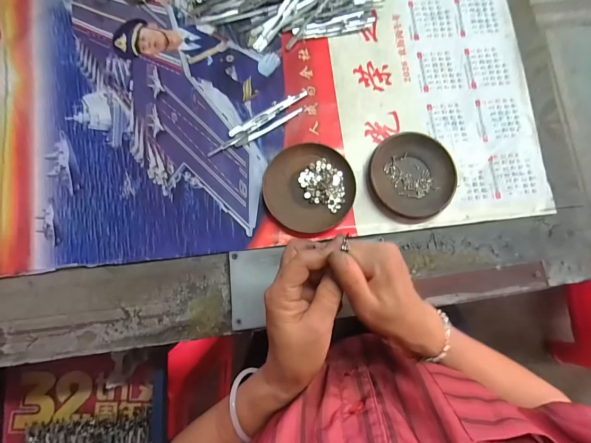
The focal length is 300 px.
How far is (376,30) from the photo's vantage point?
44.1 cm

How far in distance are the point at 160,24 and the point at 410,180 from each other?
1.341 ft

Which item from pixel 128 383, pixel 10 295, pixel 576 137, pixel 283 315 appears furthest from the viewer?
pixel 128 383

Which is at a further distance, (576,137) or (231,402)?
(576,137)

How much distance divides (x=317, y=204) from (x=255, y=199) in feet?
0.264

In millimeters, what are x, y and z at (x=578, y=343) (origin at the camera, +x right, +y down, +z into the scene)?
(860, 372, 919)

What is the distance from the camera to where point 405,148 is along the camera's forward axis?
41.0 cm

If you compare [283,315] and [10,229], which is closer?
[283,315]

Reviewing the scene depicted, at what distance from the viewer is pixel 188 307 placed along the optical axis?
37.1 centimetres

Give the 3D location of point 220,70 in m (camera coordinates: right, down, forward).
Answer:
(-0.104, -0.210, 0.421)

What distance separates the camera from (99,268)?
36.7cm

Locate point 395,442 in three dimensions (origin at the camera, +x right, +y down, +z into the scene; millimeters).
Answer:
(64, 141, 194)

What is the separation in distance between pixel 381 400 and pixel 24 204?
1.496 feet

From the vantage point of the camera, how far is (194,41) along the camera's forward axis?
0.425m

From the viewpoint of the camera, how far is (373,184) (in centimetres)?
39.1

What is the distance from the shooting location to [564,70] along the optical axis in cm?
45.3

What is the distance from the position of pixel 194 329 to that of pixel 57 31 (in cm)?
44.0

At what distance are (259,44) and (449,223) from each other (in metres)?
0.358

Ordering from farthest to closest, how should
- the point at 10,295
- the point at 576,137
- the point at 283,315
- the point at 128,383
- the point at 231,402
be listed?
the point at 128,383 > the point at 576,137 > the point at 10,295 > the point at 231,402 > the point at 283,315

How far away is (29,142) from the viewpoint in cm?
38.8

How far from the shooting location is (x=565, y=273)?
0.404 metres

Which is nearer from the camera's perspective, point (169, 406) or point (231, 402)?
point (231, 402)

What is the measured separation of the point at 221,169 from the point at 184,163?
49mm
